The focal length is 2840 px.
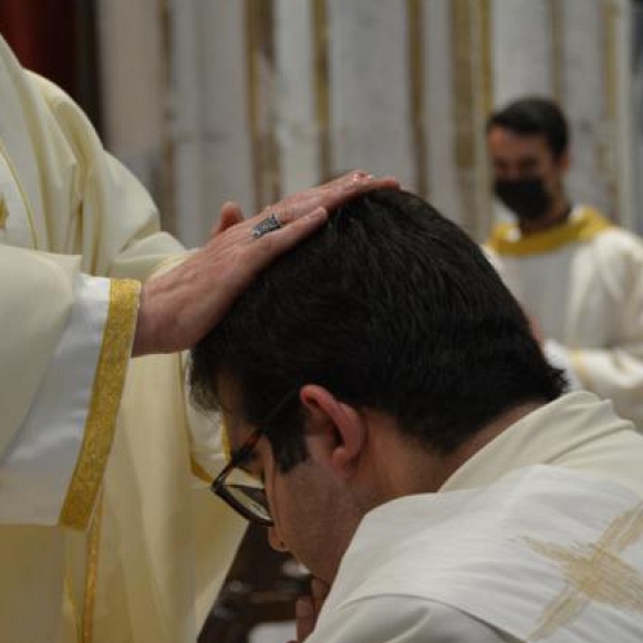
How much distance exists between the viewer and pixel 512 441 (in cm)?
243

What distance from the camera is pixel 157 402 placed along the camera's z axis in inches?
143

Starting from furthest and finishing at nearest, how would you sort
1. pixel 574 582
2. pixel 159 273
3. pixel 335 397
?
1. pixel 159 273
2. pixel 335 397
3. pixel 574 582

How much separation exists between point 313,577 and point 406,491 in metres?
0.33

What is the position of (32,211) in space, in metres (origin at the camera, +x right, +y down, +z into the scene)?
(-0.37, -0.14, 3.62)

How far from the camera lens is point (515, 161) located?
833 centimetres

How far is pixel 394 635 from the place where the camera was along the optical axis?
2.08 meters

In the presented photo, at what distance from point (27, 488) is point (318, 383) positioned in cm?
59

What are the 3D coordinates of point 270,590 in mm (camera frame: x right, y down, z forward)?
(-131, 689, 7268)

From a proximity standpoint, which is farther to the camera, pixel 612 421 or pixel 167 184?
pixel 167 184

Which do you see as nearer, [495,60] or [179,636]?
[179,636]

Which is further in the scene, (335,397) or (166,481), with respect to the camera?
(166,481)

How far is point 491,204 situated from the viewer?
8811 millimetres

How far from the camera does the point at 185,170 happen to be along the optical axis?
8.43 meters

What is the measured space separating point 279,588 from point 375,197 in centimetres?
450

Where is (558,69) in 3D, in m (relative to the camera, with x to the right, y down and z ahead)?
(0.75, -0.80, 8.94)

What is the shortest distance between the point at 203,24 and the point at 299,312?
593 centimetres

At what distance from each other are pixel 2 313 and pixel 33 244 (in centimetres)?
53

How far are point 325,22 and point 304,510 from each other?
19.9ft

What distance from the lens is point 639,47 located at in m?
9.30

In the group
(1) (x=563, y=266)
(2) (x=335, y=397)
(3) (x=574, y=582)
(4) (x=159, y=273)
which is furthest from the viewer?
(1) (x=563, y=266)

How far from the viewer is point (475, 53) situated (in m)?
8.84

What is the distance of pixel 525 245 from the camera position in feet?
27.7
